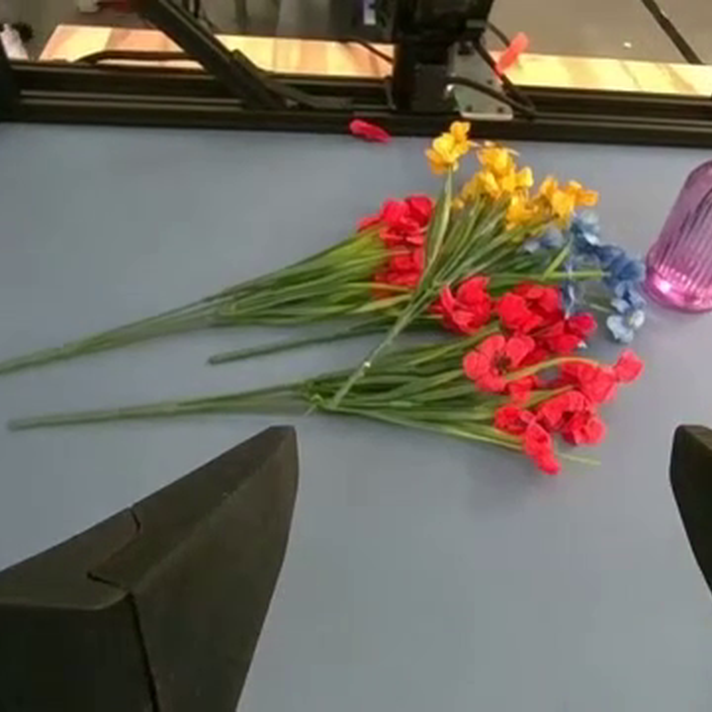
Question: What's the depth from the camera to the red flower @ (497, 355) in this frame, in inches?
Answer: Approximately 15 in

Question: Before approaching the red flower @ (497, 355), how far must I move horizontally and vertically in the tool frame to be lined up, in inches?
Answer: 1 in right, 3 in down

